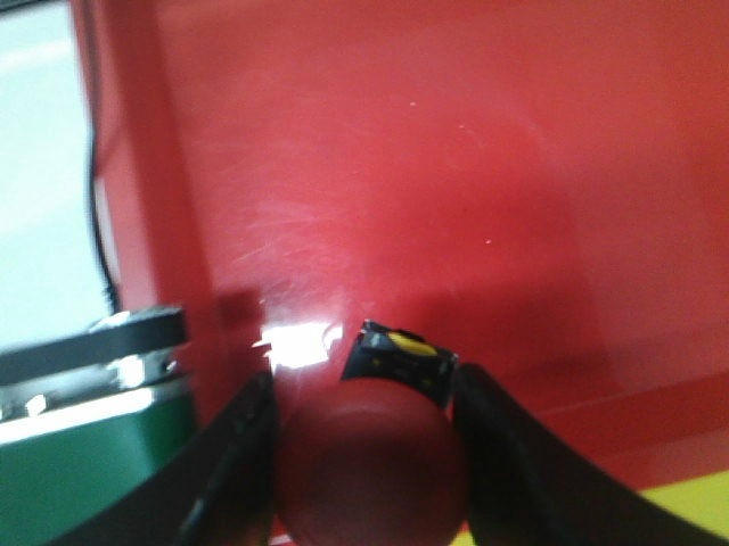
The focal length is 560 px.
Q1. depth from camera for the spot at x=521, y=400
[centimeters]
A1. 21.8 centimeters

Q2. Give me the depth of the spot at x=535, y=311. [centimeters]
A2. 22.3 centimeters

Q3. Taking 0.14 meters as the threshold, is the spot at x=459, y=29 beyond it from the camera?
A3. yep

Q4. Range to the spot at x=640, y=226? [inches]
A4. 8.8 inches

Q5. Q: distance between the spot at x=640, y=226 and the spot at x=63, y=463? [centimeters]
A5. 21.7 centimeters

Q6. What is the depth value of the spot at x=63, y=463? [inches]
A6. 6.2 inches

